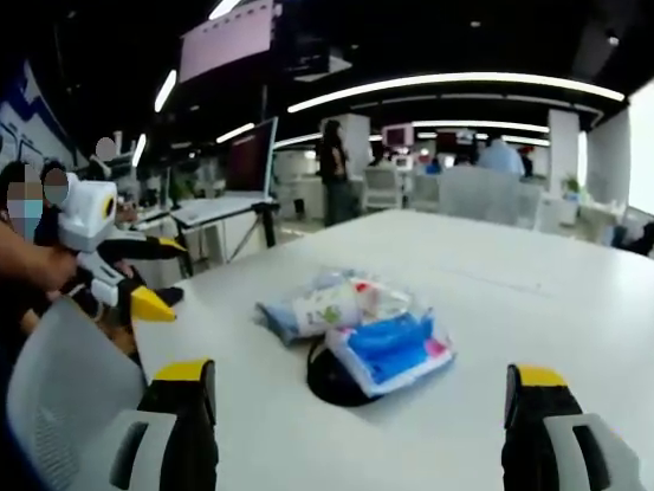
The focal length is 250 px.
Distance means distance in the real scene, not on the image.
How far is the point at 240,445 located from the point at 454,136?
368.3 centimetres

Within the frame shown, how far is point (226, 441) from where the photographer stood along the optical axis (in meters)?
0.175

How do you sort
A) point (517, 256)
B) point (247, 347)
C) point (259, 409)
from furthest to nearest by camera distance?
point (517, 256), point (247, 347), point (259, 409)

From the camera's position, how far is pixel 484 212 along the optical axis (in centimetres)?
111.2

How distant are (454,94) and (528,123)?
1.938 metres

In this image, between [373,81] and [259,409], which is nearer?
[259,409]

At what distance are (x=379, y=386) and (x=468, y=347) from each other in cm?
15.7

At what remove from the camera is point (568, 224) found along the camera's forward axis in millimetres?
2839

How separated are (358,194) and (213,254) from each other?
6.230 feet

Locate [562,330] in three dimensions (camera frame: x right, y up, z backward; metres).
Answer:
(0.363, -0.132, -0.243)

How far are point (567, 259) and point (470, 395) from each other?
0.613 meters

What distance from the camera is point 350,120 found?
505.8cm

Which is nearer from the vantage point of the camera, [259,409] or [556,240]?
[259,409]

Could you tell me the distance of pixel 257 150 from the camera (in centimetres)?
71.9

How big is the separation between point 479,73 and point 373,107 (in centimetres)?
306.9

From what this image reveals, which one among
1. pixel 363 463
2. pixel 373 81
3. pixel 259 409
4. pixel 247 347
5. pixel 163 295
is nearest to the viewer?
pixel 363 463

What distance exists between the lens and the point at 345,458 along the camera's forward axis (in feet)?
0.526

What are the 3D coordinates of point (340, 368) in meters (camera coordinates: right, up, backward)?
(0.012, -0.139, -0.260)

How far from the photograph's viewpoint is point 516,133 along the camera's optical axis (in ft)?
13.564

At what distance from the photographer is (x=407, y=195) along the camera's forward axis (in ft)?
9.258

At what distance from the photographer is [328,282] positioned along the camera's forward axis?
46.2 cm

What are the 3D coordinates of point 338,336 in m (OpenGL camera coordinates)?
(0.011, -0.095, -0.251)

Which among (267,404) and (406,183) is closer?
(267,404)
